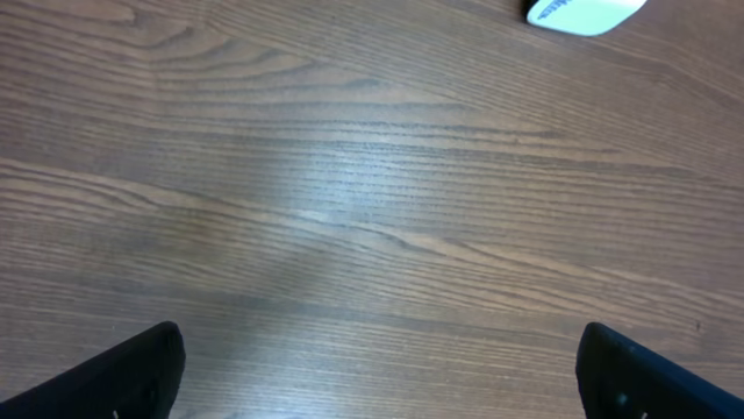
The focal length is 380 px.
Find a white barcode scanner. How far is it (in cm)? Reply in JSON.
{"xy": [585, 18], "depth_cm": 32.9}
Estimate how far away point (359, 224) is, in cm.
31.4
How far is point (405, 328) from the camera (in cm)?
32.5
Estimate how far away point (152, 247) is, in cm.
27.5
